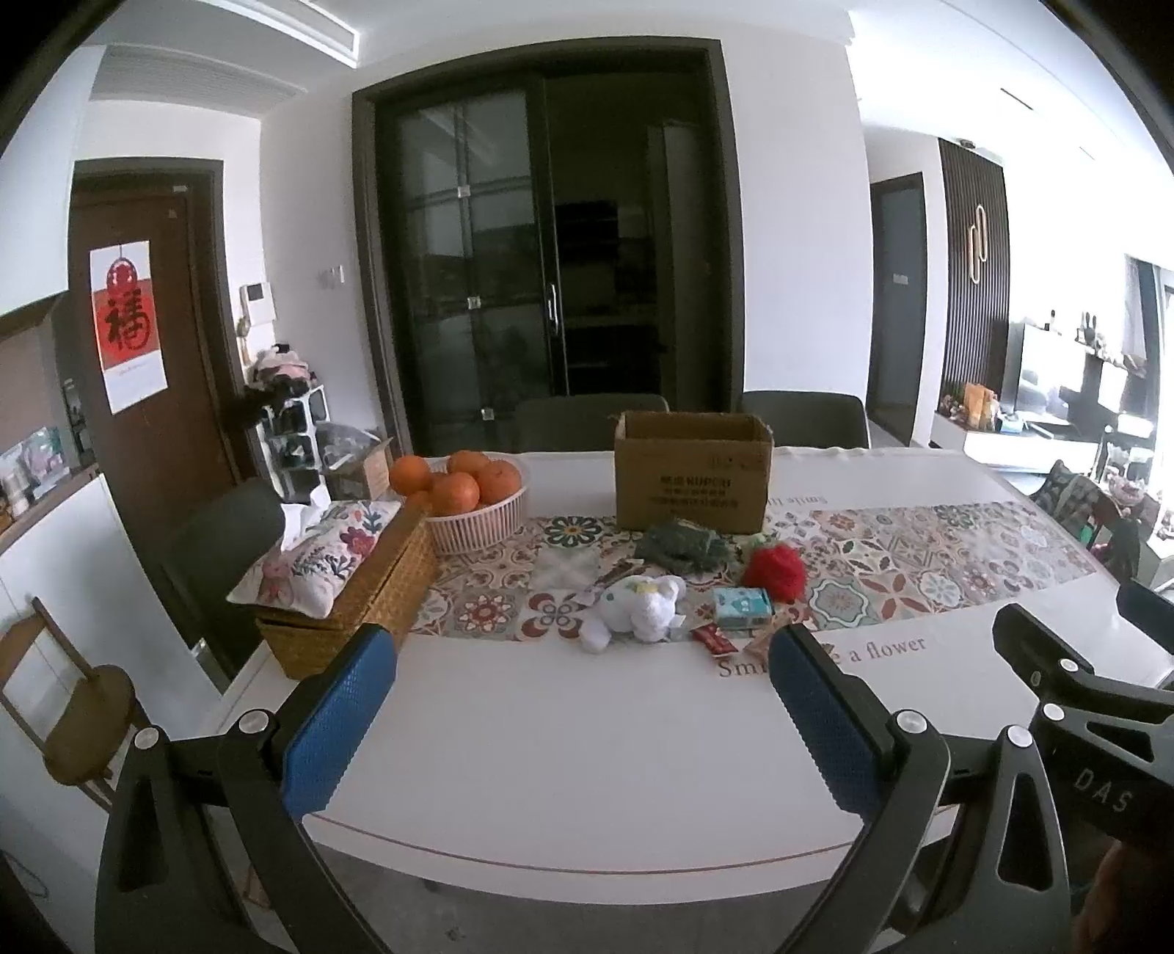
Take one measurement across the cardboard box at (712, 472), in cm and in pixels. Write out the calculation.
Real size ≈ 23.2 cm
Opposite edges: (615, 470), (770, 474)
Apparent size = √((770 - 615)² + (474 - 470)²) = 155 px
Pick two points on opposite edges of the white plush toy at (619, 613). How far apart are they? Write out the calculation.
Real size ≈ 10.8 cm
Opposite edges: (582, 620), (675, 603)
Apparent size = √((675 - 582)² + (620 - 603)²) = 95 px
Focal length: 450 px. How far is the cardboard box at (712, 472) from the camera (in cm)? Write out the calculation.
Distance from the camera = focal length · real size / apparent size = 450 · 23.2 / 155 = 67.4 cm
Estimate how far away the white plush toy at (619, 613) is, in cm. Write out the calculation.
Distance from the camera = focal length · real size / apparent size = 450 · 10.8 / 95 = 51.2 cm
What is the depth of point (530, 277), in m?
1.71
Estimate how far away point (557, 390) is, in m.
1.93
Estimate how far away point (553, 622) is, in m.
0.54
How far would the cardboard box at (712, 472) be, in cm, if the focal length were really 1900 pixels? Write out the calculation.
Distance from the camera = focal length · real size / apparent size = 1900 · 23.2 / 155 = 284.4 cm
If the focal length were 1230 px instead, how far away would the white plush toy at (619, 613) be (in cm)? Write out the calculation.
Distance from the camera = focal length · real size / apparent size = 1230 · 10.8 / 95 = 139.8 cm
